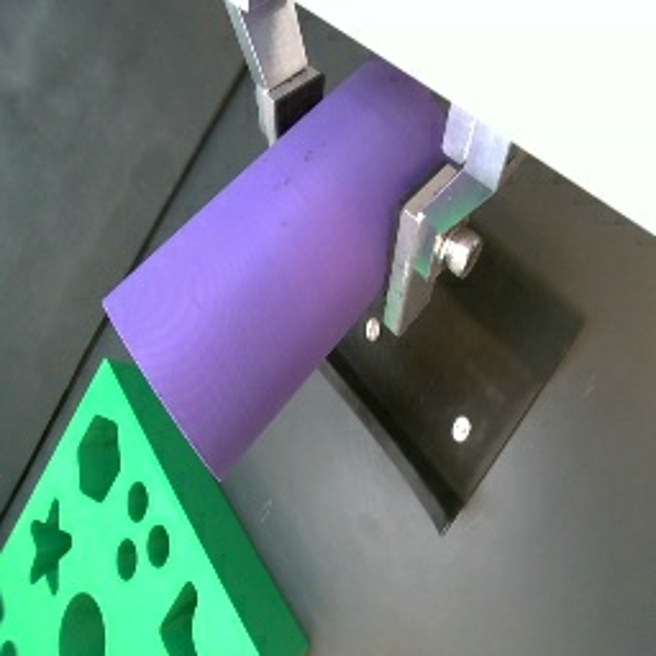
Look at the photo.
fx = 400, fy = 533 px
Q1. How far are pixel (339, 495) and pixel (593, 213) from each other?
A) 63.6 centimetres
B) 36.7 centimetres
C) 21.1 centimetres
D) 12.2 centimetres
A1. C)

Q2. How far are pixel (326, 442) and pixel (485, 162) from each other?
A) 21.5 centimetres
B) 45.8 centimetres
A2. A)

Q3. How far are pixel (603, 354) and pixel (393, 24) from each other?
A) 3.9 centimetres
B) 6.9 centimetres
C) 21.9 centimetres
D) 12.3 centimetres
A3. C)

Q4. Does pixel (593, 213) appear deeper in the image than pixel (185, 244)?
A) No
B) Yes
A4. B)

